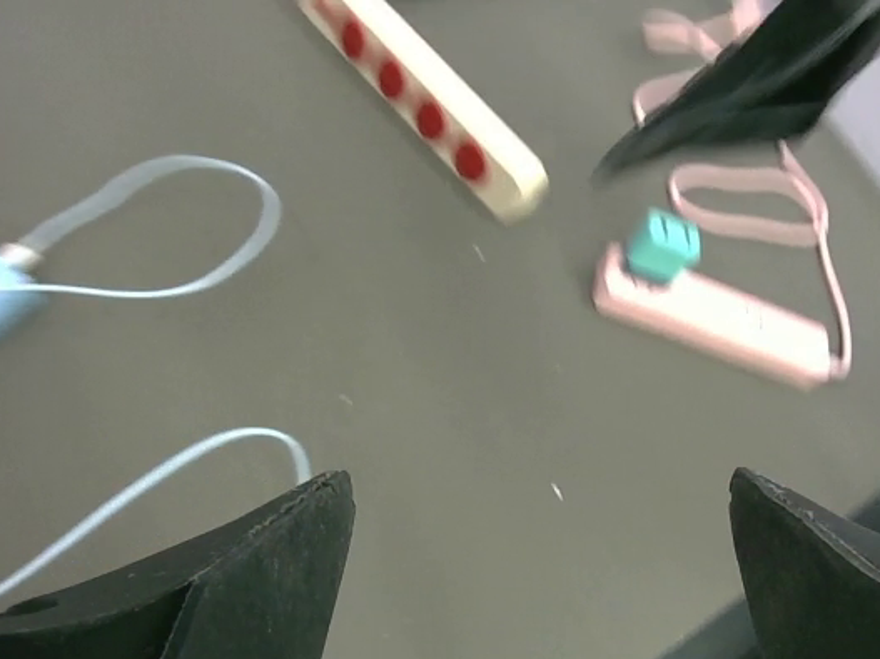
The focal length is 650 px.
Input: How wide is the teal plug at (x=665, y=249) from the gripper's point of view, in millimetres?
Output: around 46 mm
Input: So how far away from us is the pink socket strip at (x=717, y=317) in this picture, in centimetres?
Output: around 50.1 cm
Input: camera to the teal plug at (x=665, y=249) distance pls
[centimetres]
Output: around 45.3 cm
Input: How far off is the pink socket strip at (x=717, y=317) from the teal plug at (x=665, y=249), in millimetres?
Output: around 81 mm
